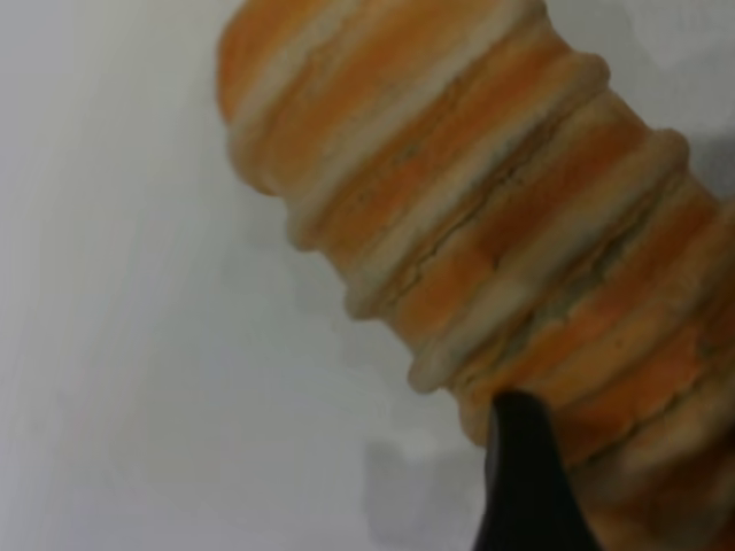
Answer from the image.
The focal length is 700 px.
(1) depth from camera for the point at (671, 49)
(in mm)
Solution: 145 millimetres
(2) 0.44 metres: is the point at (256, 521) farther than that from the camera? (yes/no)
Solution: no
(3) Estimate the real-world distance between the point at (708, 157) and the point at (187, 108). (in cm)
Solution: 12.5 centimetres
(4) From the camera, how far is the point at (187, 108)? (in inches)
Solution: 7.3 inches
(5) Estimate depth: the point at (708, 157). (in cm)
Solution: 14.4 centimetres
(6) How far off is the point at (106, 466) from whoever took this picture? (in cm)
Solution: 20.2 centimetres
